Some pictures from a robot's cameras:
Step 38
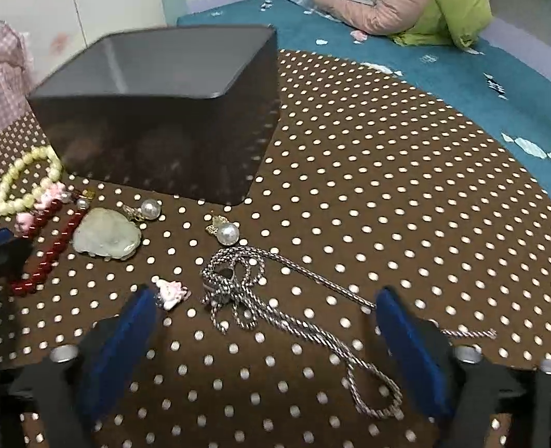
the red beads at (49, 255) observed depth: 15 centimetres
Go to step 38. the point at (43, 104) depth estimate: 14 centimetres
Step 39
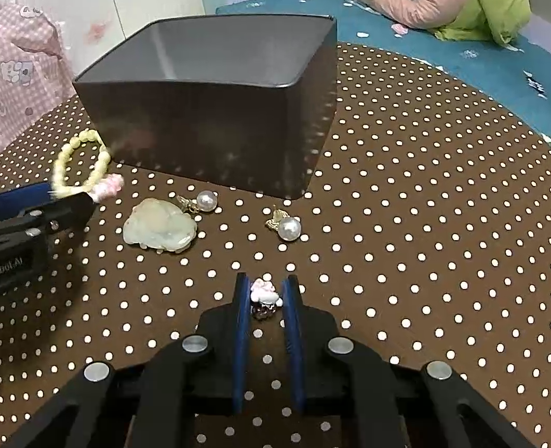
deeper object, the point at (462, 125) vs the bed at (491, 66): the bed at (491, 66)
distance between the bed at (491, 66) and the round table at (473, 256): 100 centimetres
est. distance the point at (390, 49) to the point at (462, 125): 81 centimetres
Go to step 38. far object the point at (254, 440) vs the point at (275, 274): the point at (275, 274)
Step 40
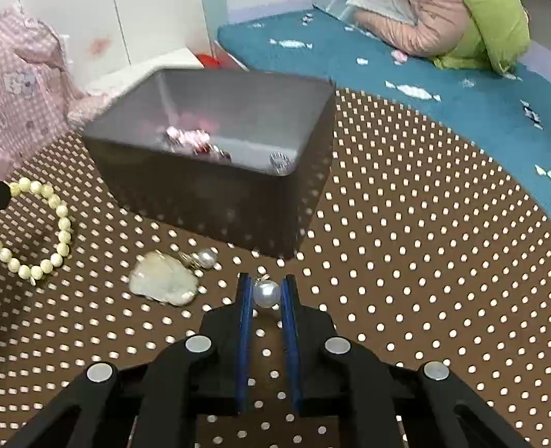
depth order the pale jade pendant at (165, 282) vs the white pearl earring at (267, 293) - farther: the pale jade pendant
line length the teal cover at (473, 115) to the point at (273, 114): 80 centimetres
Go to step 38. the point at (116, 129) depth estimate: 15 centimetres
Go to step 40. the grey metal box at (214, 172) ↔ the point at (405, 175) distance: 15 centimetres
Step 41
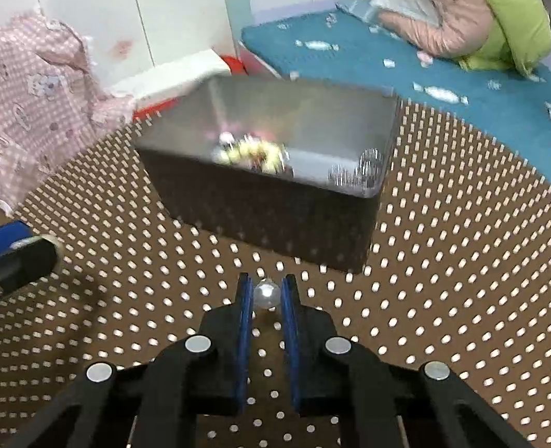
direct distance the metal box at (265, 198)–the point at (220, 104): 12 centimetres
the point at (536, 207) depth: 19 centimetres
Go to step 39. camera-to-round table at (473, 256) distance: 14 centimetres
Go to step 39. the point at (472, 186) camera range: 16 centimetres
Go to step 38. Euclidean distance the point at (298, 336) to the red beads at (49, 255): 14 centimetres
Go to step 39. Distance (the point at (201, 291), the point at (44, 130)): 26 centimetres
